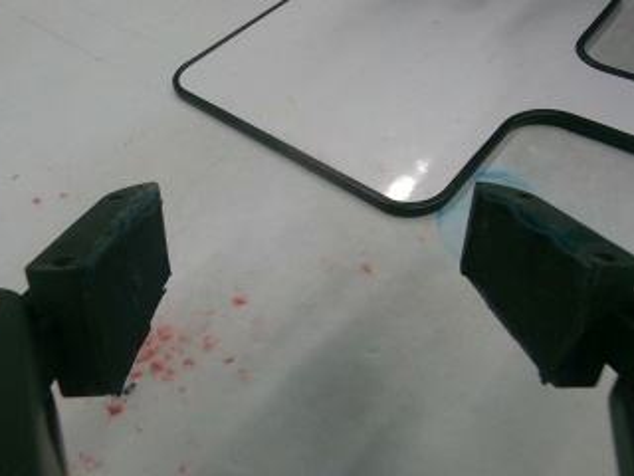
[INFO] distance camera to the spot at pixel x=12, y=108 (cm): 22.8
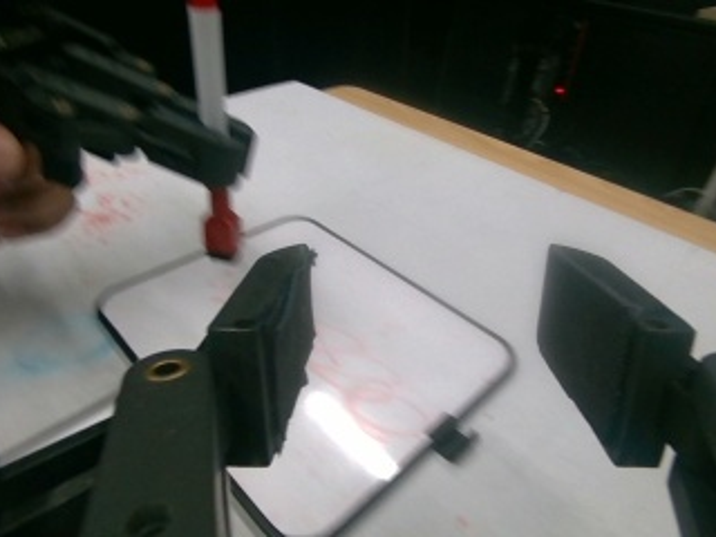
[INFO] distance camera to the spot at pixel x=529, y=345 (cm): 27.7
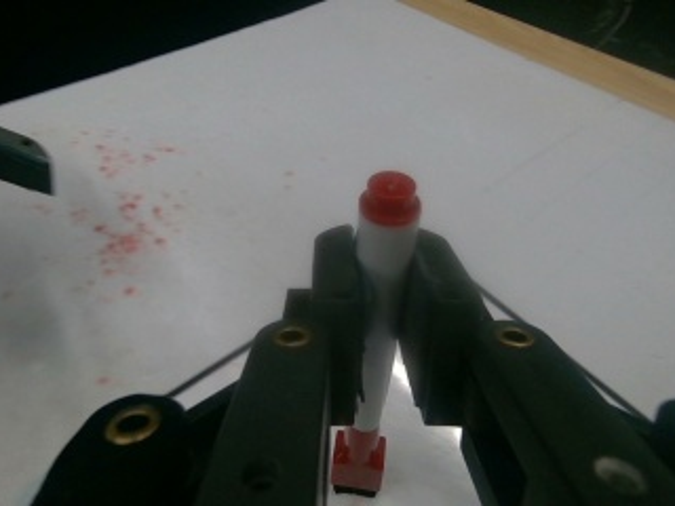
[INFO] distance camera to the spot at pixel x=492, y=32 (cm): 42.9
